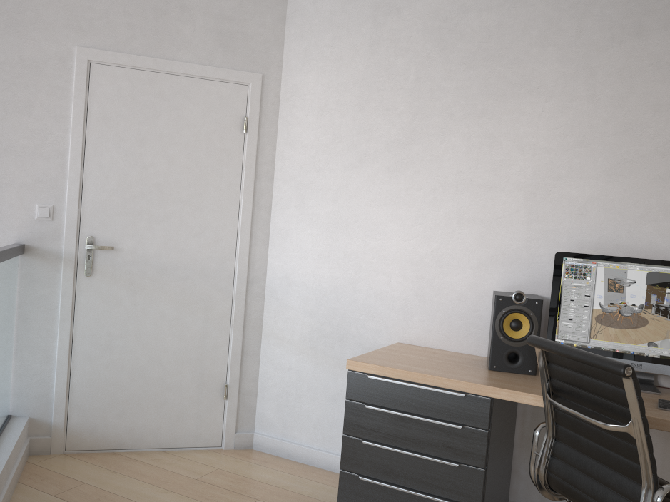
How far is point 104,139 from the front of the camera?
331cm

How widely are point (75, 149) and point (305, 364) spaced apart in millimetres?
1665

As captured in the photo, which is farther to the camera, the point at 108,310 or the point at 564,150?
the point at 108,310

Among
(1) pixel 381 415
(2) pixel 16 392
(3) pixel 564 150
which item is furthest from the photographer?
(2) pixel 16 392

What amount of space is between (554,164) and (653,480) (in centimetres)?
152

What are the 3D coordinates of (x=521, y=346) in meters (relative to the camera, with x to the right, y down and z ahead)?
(0.80, 0.41, 2.71)

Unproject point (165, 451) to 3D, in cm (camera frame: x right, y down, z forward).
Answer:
(-94, 111, 349)

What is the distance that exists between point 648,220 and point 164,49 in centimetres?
253

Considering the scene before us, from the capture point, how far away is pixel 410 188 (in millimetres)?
3220

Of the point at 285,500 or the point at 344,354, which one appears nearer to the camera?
the point at 285,500

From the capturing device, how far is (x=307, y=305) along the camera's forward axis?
3492 mm

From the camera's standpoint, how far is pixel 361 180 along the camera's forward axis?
3.35 metres

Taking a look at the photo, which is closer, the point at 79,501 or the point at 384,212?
the point at 79,501

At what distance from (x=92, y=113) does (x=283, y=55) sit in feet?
3.56

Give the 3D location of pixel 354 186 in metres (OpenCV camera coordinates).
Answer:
(0.10, -0.34, 3.36)

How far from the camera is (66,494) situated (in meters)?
2.86

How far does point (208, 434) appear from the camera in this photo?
357 cm

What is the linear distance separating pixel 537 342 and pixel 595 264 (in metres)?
0.72

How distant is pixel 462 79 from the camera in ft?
10.2

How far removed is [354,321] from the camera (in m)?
3.36

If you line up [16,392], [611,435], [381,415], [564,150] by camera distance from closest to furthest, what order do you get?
1. [611,435]
2. [381,415]
3. [564,150]
4. [16,392]

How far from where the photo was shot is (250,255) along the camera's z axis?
358cm

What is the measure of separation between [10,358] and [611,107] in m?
3.09
